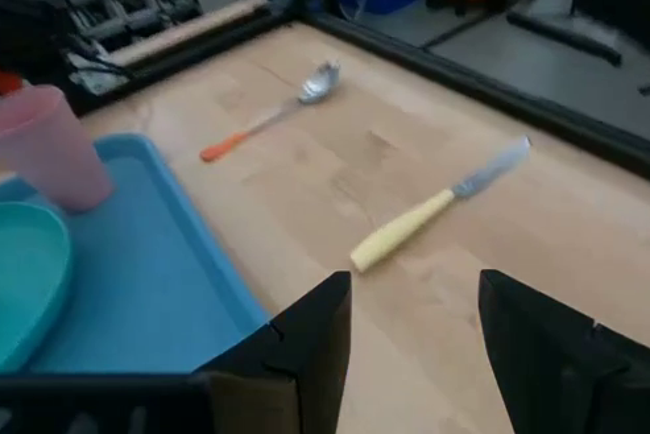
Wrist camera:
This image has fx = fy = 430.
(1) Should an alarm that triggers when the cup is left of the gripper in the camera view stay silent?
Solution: No.
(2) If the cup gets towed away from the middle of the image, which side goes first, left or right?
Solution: Left.
